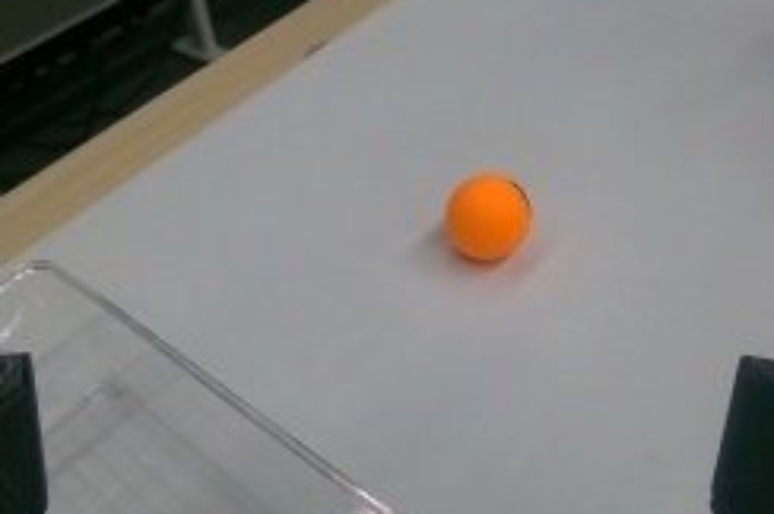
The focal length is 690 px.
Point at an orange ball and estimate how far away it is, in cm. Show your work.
Location: (486, 220)
Endpoints: (457, 248), (518, 187)
Apparent span = √((518 - 457)² + (248 - 187)²) = 86 px
Real span ≈ 3.9 cm
Depth = focal length · real span / apparent span = 690 · 3.9 / 86 = 31.3 cm
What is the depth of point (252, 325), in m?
0.345
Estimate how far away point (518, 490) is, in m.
0.264
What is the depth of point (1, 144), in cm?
178.9
